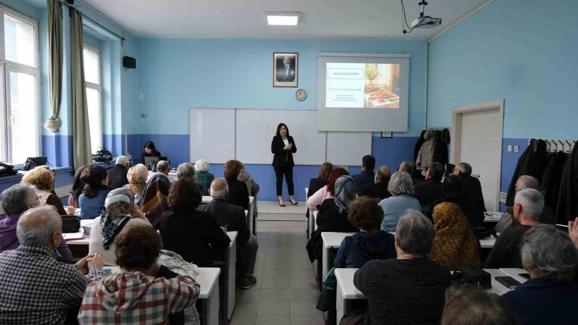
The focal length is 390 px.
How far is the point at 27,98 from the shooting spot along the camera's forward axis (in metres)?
5.61

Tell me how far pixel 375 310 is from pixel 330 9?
5.36m

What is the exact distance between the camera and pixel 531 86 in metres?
4.71

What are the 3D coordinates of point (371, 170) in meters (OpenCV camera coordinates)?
(1.11, 0.11, 5.22)

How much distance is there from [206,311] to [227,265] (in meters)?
0.85

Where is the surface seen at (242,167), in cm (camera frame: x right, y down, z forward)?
(-57, 6, 475)

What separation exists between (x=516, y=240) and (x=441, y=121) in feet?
17.6

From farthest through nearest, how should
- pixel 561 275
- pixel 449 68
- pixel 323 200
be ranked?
pixel 449 68 > pixel 323 200 > pixel 561 275

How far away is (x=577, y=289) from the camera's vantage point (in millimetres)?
1493

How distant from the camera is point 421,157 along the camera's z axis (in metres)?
7.61

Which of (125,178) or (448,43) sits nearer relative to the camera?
(125,178)

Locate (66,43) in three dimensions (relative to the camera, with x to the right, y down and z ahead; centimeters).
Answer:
(-327, -176, 576)

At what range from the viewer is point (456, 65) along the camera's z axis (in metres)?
6.77

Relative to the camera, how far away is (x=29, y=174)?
3445 millimetres

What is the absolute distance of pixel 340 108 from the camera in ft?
26.6

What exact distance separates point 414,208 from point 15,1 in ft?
18.3

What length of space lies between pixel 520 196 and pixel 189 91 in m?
6.90

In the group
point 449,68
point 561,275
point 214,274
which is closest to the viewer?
point 561,275

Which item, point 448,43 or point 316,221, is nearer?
point 316,221

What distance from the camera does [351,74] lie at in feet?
26.5

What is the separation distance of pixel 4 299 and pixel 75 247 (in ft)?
4.69

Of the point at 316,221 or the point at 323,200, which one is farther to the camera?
the point at 323,200

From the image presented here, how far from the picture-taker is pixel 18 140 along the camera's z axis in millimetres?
5449
